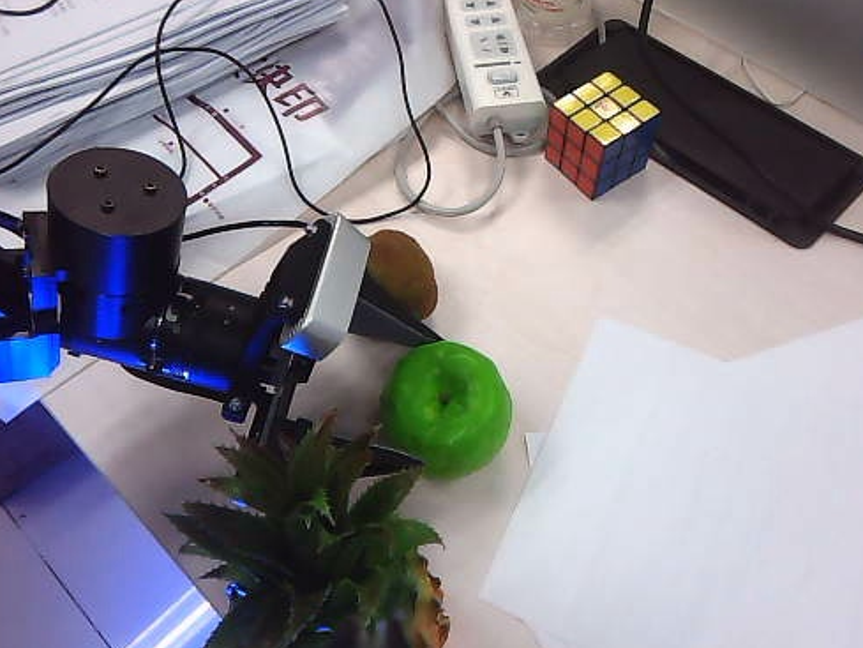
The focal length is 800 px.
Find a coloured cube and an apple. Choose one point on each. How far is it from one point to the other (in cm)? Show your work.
Coloured cube: at (602, 124), depth ≈ 58.0 cm
Apple: at (445, 398), depth ≈ 46.1 cm
Difference across the image ≈ 21.7 cm
Depth difference = 58.0 − 46.1 = 11.9 cm
Distance = √(difference across the image² + depth difference²) = √(21.7² + 11.9²) = 24.7 cm
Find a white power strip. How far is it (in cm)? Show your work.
Position in the image: (496, 76)
Edge pixels: (455, 57), (525, 42)
Apparent size = √((525 − 455)² + (57 − 42)²) = 72 px
Actual size ≈ 6.0 cm
Depth = focal length × actual size ÷ apparent size = 800 × 6.0 ÷ 72 = 66.7 cm
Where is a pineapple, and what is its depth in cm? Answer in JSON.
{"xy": [313, 557], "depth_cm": 28.5}
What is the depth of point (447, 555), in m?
0.472
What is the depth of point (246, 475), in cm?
28.5
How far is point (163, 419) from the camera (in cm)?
52.2
